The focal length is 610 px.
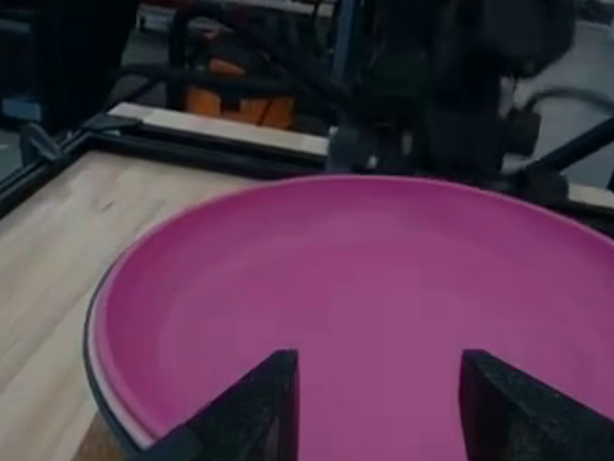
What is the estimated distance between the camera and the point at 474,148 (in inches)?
17.36

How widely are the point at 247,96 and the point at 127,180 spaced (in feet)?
6.492

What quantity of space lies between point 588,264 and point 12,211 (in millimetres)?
584

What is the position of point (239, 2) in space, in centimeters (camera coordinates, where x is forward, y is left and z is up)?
(301.1, 31.9, 109.0)

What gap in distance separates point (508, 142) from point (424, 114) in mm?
65

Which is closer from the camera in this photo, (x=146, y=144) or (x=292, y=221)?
(x=292, y=221)

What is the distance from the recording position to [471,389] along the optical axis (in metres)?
0.097

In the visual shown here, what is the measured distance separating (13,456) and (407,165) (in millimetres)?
338

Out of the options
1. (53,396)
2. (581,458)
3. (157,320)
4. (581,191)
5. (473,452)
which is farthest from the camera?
(581,191)

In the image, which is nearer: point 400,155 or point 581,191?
point 400,155

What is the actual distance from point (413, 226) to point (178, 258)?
0.108m

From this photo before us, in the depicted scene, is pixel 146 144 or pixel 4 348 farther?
pixel 146 144

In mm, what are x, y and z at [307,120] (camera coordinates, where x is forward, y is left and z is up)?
(2862, -4, 507)

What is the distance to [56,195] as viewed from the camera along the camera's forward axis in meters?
0.682

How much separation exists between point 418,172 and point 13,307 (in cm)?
34.4

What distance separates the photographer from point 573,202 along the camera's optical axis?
80.5 centimetres

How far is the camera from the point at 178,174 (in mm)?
770

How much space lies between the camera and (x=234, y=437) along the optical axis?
0.231ft

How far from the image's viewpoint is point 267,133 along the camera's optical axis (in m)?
0.930

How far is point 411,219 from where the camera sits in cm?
28.0

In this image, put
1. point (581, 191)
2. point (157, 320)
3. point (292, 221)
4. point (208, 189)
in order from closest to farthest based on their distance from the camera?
point (157, 320), point (292, 221), point (208, 189), point (581, 191)

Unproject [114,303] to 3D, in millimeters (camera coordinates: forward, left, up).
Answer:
(198, 62, -24)

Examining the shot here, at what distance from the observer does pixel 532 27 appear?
1.251ft
